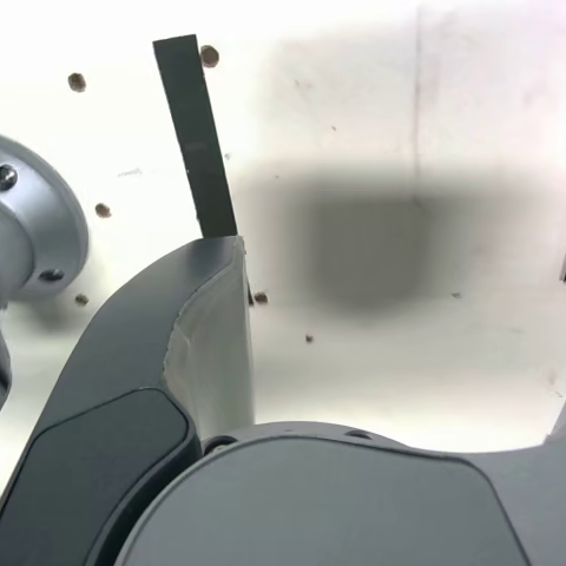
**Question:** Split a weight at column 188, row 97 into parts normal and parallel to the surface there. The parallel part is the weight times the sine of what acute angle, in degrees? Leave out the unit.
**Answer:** 0

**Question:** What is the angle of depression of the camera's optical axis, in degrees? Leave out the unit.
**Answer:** 54

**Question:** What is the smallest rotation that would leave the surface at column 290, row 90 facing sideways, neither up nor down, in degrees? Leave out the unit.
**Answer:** 90

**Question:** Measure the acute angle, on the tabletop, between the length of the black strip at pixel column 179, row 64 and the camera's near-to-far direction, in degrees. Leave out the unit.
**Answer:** 11

